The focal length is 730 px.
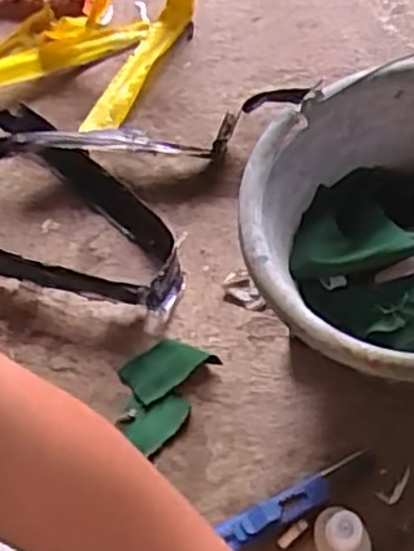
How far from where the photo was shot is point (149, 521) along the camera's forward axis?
305 mm

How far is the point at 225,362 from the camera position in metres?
0.59

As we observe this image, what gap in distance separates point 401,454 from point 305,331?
0.16 metres

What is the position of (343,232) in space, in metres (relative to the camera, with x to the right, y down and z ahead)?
(0.100, -0.031, 0.524)

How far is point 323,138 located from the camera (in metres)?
0.53

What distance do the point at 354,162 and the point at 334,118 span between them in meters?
0.05

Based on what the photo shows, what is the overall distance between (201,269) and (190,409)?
0.13 m

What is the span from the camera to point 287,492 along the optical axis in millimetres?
518

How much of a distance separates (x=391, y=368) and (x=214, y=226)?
0.987 ft

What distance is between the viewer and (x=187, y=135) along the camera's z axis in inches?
29.05

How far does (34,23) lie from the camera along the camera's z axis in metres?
0.88

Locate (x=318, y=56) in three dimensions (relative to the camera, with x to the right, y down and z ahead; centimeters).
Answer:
(12.1, -23.9, 77.2)

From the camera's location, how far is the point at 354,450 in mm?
530

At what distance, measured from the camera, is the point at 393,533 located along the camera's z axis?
498mm

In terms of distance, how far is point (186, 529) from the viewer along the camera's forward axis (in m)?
0.32

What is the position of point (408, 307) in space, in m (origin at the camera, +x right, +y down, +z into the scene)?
(0.136, 0.022, 0.479)

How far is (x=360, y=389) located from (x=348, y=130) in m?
0.20

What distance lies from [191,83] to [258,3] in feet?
0.50
